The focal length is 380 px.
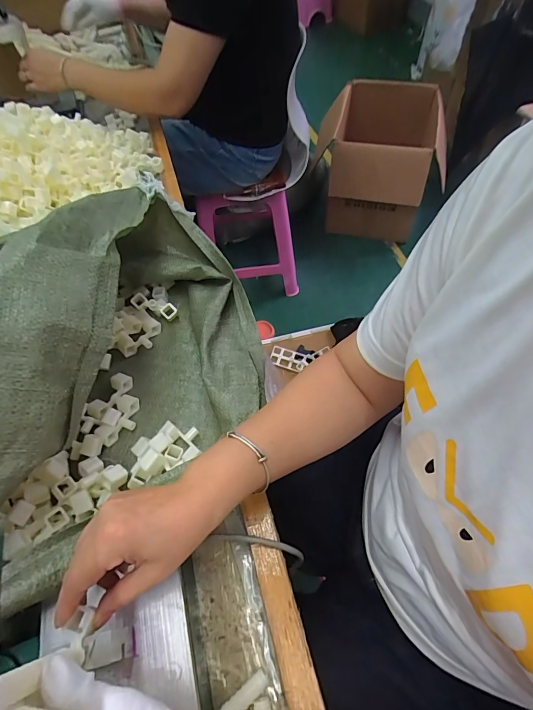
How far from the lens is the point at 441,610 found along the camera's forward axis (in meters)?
0.33

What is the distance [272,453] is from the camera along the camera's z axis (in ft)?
1.14

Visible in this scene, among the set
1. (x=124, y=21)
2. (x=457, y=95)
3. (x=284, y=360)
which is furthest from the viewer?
(x=457, y=95)

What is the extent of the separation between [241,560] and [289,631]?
7.6 cm

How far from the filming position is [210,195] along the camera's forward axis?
1102mm

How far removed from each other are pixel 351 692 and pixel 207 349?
0.38 meters

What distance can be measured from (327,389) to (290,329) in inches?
46.07

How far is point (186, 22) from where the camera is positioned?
26.57 inches

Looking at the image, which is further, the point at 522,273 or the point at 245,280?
the point at 245,280

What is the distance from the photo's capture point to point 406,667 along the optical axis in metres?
0.37

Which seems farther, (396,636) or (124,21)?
(124,21)

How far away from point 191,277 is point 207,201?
68.9cm

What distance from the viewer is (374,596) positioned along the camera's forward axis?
0.43m

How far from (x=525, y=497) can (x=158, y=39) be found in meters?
1.46

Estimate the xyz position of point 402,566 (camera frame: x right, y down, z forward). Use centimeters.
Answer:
(13.0, 20.2, 36.2)

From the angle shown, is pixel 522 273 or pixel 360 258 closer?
pixel 522 273

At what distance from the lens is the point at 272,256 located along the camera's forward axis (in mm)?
1759

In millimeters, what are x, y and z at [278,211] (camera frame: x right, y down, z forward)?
(38, -456, 1205)

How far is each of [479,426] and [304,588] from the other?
0.42m

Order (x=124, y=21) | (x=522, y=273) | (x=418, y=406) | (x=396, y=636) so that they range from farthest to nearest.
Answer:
(x=124, y=21)
(x=396, y=636)
(x=418, y=406)
(x=522, y=273)

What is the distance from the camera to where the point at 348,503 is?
55.8 centimetres

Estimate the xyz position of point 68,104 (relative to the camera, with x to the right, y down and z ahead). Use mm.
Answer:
(-476, -600, 908)

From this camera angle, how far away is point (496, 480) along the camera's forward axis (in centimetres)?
22.3
